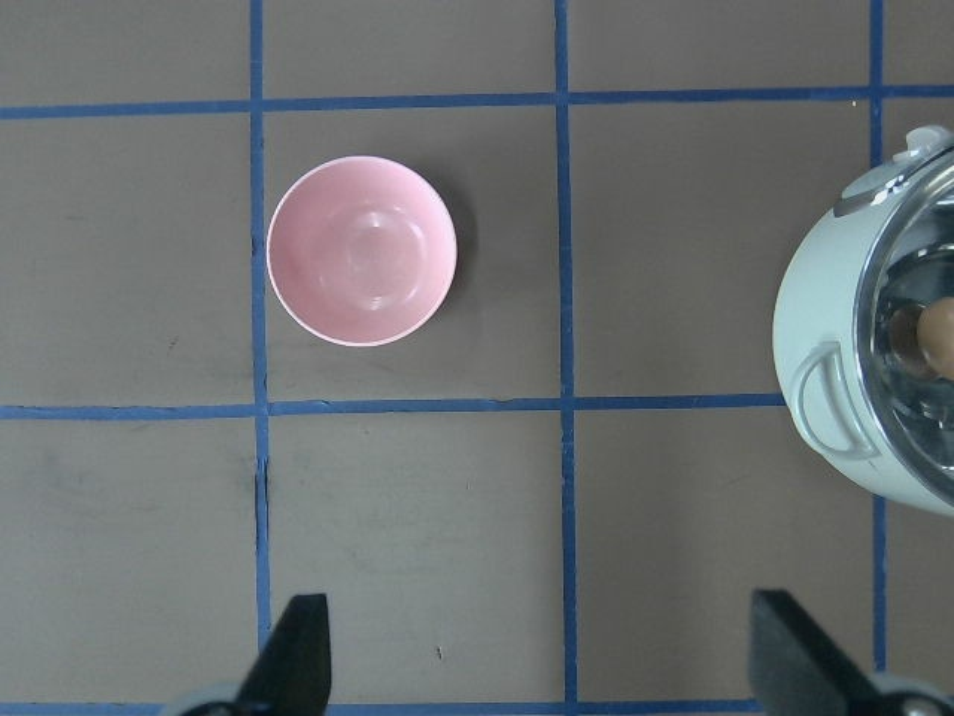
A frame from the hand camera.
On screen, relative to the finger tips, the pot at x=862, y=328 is higher.
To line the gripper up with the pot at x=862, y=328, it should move 21.0 cm right and 5.0 cm up.
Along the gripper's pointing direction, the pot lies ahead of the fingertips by 24.7 cm.
